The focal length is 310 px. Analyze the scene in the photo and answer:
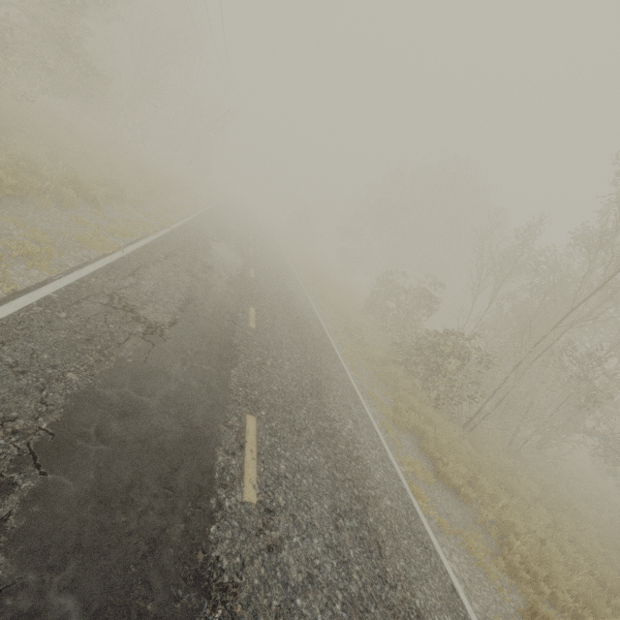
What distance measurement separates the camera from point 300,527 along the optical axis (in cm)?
376

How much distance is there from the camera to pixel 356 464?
5711mm

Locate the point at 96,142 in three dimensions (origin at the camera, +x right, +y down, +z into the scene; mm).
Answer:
(-12371, -9678, 17953)

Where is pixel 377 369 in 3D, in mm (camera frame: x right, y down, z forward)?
(2681, 2372, 12344)

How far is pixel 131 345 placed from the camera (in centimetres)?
486

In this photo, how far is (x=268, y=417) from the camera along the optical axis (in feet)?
17.3

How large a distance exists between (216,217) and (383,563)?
2145cm

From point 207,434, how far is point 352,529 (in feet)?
7.75

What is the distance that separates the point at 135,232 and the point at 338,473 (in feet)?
29.5

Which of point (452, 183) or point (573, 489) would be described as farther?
point (452, 183)

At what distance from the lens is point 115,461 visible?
124 inches

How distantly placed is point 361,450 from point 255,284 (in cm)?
773

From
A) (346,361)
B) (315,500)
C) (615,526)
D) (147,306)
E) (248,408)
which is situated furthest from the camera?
(615,526)

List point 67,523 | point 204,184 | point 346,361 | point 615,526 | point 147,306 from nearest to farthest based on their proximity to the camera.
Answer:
point 67,523 < point 147,306 < point 346,361 < point 615,526 < point 204,184

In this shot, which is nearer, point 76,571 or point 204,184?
point 76,571

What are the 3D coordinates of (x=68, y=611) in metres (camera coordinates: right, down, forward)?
(-1.64, 2.05, 2.10)

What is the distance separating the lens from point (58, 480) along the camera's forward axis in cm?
274

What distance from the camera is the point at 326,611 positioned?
3096 millimetres

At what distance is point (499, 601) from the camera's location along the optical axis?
17.0ft

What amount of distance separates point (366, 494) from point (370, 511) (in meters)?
0.33

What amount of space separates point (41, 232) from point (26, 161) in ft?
16.3

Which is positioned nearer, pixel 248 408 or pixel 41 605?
pixel 41 605

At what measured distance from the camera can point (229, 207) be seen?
32.5m
